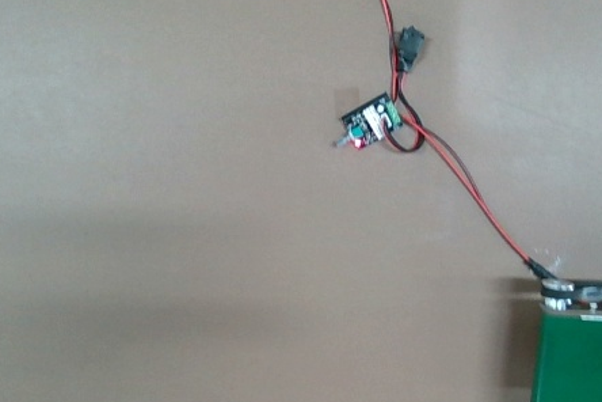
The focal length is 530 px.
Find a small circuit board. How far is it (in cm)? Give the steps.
Pixel: (374, 118)
Endpoints: (342, 138), (395, 109)
Apparent size = sqrt((395 - 342)^2 + (138 - 109)^2) = 60 px
Physical size ≈ 5.7 cm
Depth = focal length * physical size / apparent size = 530 * 5.7 / 60 = 50.4 cm
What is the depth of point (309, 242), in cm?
52.2
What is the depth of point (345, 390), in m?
0.549
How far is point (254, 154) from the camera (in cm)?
50.6
